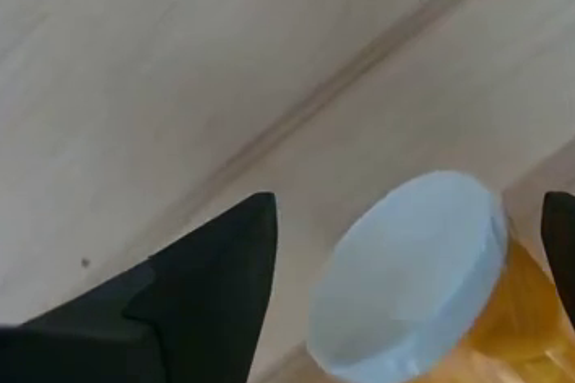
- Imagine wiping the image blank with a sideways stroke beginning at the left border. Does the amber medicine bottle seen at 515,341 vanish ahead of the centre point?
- No
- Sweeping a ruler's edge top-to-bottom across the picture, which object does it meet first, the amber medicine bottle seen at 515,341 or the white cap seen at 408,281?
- The white cap
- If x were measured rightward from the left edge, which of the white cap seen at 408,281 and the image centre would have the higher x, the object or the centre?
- The object
